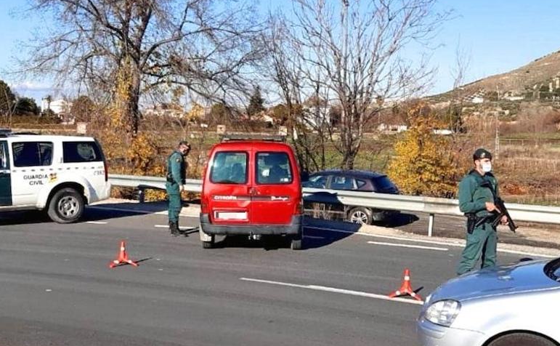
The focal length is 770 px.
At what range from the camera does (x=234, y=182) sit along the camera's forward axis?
12732mm

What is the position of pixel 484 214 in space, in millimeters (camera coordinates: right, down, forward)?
(2379, 492, 9241)

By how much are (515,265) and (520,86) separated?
33556 mm

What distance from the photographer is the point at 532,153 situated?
34.3 meters

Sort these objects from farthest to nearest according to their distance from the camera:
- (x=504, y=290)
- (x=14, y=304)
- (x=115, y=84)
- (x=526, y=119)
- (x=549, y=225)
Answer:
1. (x=526, y=119)
2. (x=115, y=84)
3. (x=549, y=225)
4. (x=14, y=304)
5. (x=504, y=290)

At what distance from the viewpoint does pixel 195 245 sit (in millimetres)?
13576

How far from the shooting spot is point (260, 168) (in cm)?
1284

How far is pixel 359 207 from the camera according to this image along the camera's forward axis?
63.5 ft

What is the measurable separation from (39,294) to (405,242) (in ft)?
25.6

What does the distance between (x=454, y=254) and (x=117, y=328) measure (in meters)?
7.61

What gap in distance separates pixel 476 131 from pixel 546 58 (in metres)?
28.3

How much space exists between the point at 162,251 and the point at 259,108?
1555 centimetres

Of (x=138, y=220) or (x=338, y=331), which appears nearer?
(x=338, y=331)

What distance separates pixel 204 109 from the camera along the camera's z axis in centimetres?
2766

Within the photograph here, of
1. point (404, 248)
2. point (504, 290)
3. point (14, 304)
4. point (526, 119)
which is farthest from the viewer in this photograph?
point (526, 119)

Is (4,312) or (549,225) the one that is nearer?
(4,312)

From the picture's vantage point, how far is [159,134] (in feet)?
86.3

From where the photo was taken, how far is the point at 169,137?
1035 inches

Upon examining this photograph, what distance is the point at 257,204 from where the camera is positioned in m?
12.7

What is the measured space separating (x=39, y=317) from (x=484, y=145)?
21.8m

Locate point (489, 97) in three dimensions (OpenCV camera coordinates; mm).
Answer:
(7809, -2812, 29728)

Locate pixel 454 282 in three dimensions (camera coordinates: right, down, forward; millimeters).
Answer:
(1412, 891, 6389)
